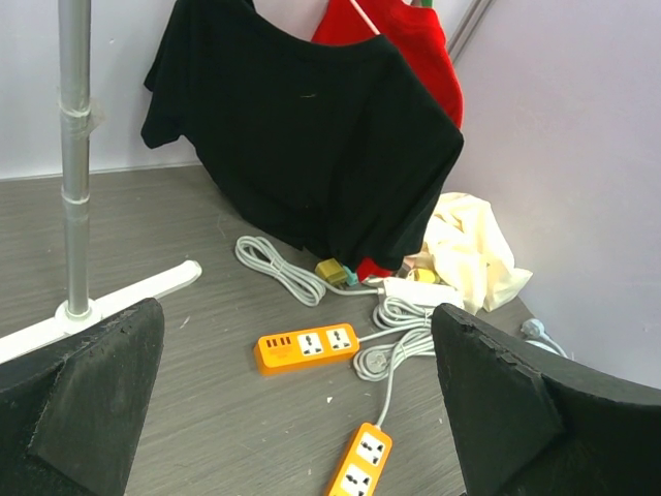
the flat grey plug at (372, 361) camera depth: 71.7 cm
measured depth of the spot at pixel (400, 436): 66.2 cm
sensor-to-white strip at (423, 292) distance: 81.8 cm
camera-to-spot at pixel (294, 243) distance: 80.8 cm
the spot at pixel (549, 455) vs the spot at pixel (349, 411) closest: the spot at pixel (549, 455)
the spot at pixel (381, 375) vs the spot at pixel (565, 247) closest: the spot at pixel (381, 375)
depth to the spot at pixel (404, 386): 71.7 cm
dist the flat grey plug at (372, 361) to the spot at pixel (349, 411): 9.4 cm
